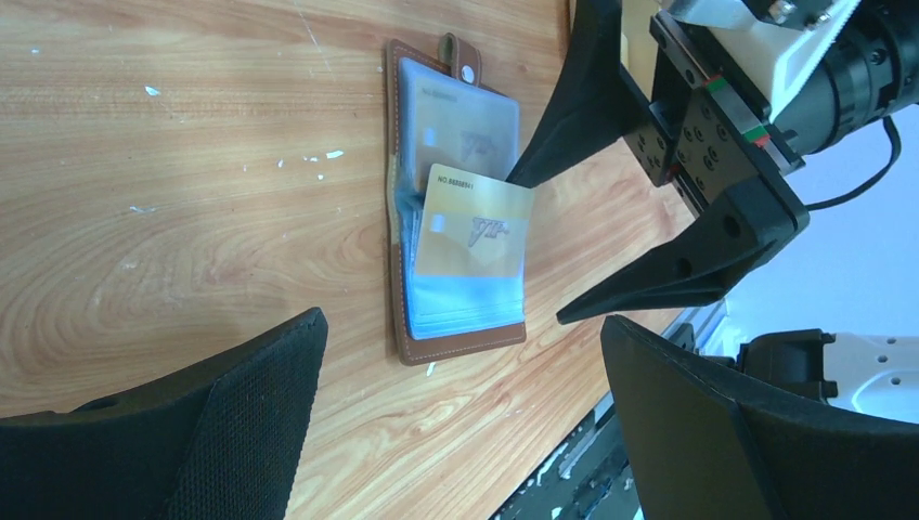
How far in front of the end effector tip, along its axis, is the gold credit card at x=477, y=206? Round it.
4 inches.
how much distance between gripper fingers and the card holder at x=461, y=65
Round it.
7 inches.
